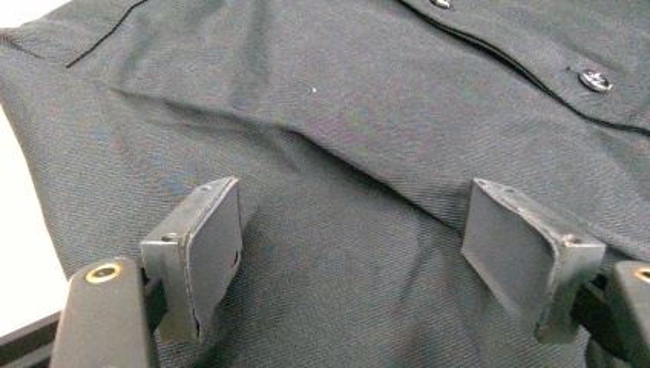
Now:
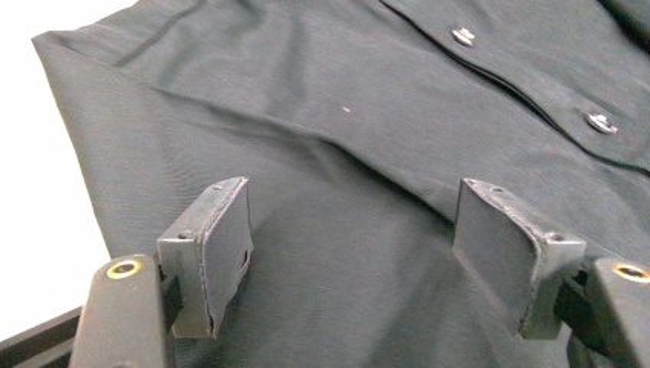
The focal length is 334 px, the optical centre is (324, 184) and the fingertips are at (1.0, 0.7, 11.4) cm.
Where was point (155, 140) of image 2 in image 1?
[113, 141]
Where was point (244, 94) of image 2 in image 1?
[206, 83]
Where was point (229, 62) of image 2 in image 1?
[189, 50]
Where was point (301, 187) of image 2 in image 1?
[272, 181]
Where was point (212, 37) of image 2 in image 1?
[170, 24]
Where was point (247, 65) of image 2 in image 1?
[208, 51]
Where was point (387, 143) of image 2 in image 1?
[358, 124]
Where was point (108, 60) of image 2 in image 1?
[60, 60]
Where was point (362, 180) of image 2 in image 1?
[330, 167]
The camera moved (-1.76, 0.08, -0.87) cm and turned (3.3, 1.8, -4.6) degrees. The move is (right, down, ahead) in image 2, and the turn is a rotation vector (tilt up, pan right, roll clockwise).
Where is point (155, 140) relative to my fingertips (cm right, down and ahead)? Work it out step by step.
Match in image 1: (113, 141)
Lens distortion: small
Corrected for the turn = (113, 141) rotated by (-3.3, -1.8, 4.6) degrees = (103, 142)
Shift in x = 103 - 155 = -52 px
Pixels from centre = 103 - 324 = -221 px
Depth = (focal length × move right - pixels from centre × move ahead) / shift = (334 × (-1.76) - (-221) × (-0.87)) / (-52) = (-587.84 - 192.27) / (-52) = -780.11 / (-52) = 15.0 cm
Right of the camera = (x - centre x) × depth / focal length = (155 - 324) × 15.0 / 334 = -7.6 cm
Down from the camera = (y - centre y) × depth / focal length = (140 - 184) × 15.0 / 334 = -2.0 cm
Offset = (right, down, depth) - fingertips = (-7.6, -2.0, 15.0) - (1.0, 0.7, 11.4) = (-8.6, -2.7, 3.6) cm
Between the fingers? no
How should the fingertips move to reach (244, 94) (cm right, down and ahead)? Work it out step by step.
Match in image 1: (206, 83)
Lens distortion: small
Corrected for the turn = (206, 83) rotated by (-3.3, -1.8, 4.6) degrees = (204, 93)
Shift in x = 204 - 244 = -40 px
Pixels from centre = 204 - 324 = -120 px
Depth = (focal length × move right - pixels from centre × move ahead) / shift = (334 × (-1.76) - (-120) × (-0.87)) / (-40) = (-587.84 - 104.4) / (-40) = -692.24 / (-40) = 17.3 cm
Right of the camera = (x - centre x) × depth / focal length = (244 - 324) × 17.3 / 334 = -4.1 cm
Down from the camera = (y - centre y) × depth / focal length = (94 - 184) × 17.3 / 334 = -4.7 cm
Offset = (right, down, depth) - fingertips = (-4.1, -4.7, 17.3) - (1.0, 0.7, 11.4) = (-5.1, -5.4, 5.9) cm
Between the fingers? no
